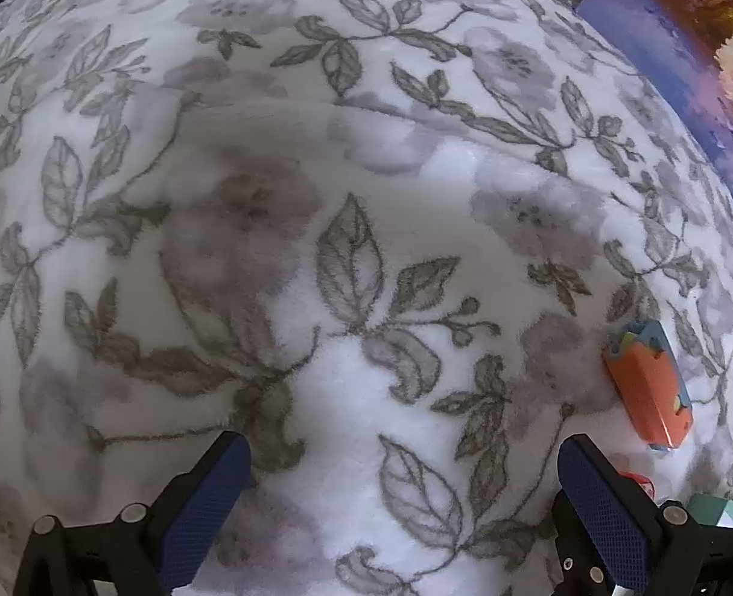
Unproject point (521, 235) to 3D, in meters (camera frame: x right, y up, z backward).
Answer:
(0.070, 0.029, -0.157)

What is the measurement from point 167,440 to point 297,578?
0.235ft

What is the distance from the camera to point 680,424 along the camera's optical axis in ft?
0.432

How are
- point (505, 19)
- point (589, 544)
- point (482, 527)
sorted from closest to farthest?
1. point (589, 544)
2. point (482, 527)
3. point (505, 19)

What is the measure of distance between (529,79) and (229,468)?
246 mm

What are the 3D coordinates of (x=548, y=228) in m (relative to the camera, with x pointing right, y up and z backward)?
(0.086, 0.035, -0.160)

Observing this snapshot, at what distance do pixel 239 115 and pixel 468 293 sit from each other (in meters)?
0.123

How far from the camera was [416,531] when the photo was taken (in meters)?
0.123

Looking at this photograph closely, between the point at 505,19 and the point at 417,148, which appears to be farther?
the point at 505,19

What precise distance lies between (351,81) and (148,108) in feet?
0.316

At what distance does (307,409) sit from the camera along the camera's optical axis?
0.126 m

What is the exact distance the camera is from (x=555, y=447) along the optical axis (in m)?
0.140

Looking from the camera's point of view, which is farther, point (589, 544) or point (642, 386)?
point (642, 386)

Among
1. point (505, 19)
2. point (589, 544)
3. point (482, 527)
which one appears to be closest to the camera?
point (589, 544)

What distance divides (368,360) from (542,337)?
7.7 cm

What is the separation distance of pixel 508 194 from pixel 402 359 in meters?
0.090

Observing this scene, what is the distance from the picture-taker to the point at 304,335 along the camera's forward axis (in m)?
0.131

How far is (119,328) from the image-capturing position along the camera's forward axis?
118mm

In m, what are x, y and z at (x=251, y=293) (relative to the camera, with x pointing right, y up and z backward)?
(-0.042, 0.002, -0.130)

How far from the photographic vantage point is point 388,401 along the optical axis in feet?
0.432

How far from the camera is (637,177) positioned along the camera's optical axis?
7.27 inches

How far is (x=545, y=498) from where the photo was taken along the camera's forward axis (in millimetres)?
134

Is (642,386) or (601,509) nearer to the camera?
(601,509)
